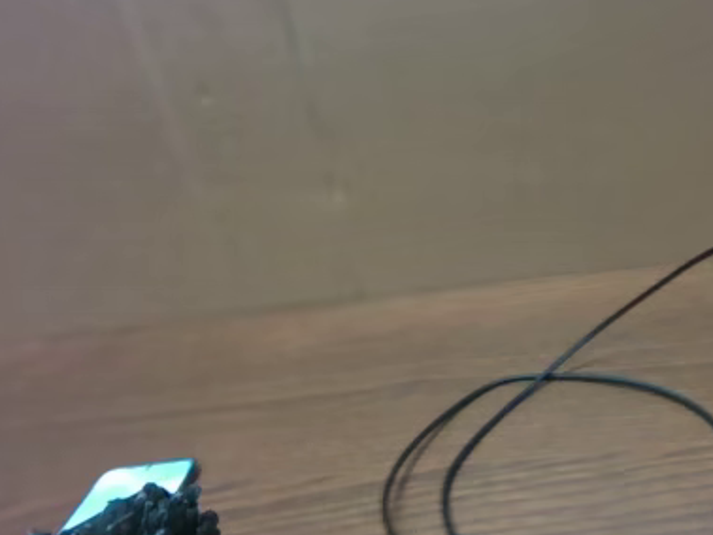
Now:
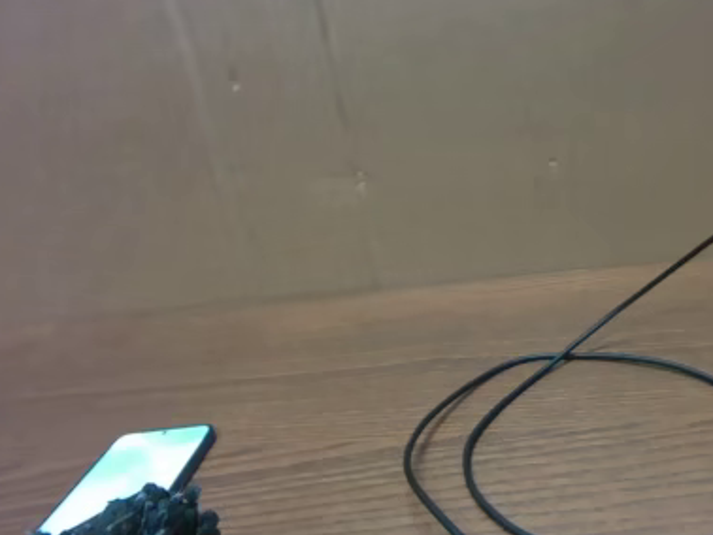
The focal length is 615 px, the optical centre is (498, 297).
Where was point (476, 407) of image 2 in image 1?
[456, 436]
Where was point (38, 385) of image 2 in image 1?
[26, 412]
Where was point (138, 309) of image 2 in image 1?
[124, 324]
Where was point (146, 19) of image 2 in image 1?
[107, 36]
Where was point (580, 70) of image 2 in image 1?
[556, 76]
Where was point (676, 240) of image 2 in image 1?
[660, 243]
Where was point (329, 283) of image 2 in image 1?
[312, 294]
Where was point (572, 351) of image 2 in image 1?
[553, 371]
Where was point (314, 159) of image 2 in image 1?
[289, 173]
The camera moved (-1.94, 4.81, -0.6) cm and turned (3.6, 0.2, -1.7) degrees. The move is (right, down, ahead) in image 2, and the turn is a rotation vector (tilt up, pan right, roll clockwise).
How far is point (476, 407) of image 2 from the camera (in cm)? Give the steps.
Same point in image 1: (456, 436)
Lens distortion: small
Without the rotation = (456, 436) rotated by (-3.6, -0.2, 1.7) degrees = (448, 476)
Shift in y = 476 - 407 = 69 px
Pixels from centre = 476 - 297 = 179 px
Depth = (focal length * move down - pixels from centre * move ahead) / shift = (615 * 4.81 - 179 * (-0.6)) / 69 = (2958.15 - (-107.4)) / 69 = 3065.55 / 69 = 44.4 cm
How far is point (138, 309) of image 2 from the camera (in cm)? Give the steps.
Same point in image 1: (124, 324)
Lens distortion: small
Without the rotation = (124, 324) rotated by (-3.6, -0.2, 1.7) degrees = (118, 352)
Shift in y = 352 - 309 = 43 px
Pixels from centre = 352 - 297 = 55 px
Depth = (focal length * move down - pixels from centre * move ahead) / shift = (615 * 4.81 - 55 * (-0.6)) / 43 = (2958.15 - (-33)) / 43 = 2991.15 / 43 = 69.6 cm
